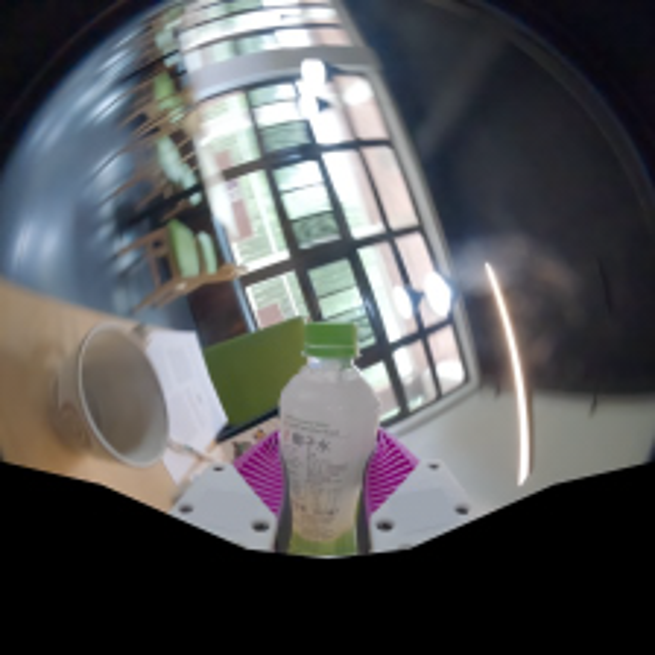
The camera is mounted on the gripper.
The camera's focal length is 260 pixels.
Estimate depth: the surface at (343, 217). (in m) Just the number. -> 3.056
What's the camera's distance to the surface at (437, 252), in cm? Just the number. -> 315.3
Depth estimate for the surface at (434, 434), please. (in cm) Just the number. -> 248.8
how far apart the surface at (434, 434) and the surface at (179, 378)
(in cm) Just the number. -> 272.1
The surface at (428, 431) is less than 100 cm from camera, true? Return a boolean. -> False
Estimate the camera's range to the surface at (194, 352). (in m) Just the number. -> 0.624
